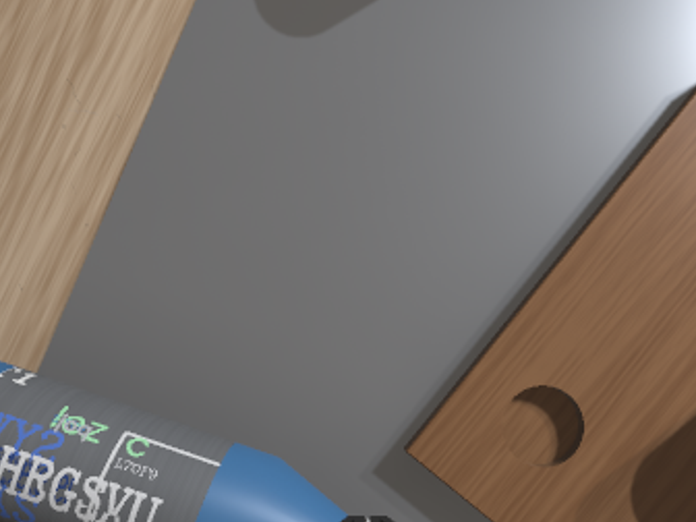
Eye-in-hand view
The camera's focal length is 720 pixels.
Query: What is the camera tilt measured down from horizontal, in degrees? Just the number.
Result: 83
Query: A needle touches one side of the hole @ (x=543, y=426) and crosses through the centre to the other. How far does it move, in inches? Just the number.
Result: 1
